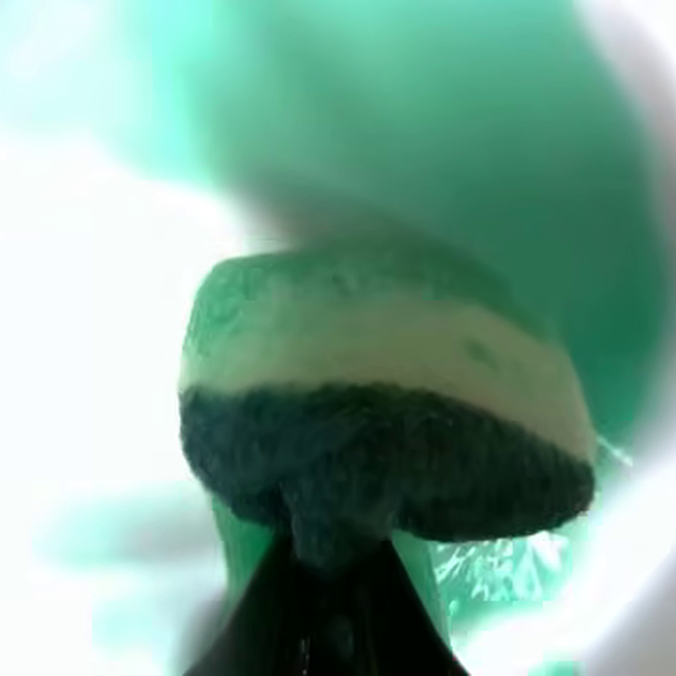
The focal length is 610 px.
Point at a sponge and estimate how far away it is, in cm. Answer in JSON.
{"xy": [352, 387], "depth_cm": 8.4}
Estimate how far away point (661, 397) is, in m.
0.11
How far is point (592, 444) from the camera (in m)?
0.11
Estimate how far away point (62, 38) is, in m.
0.07
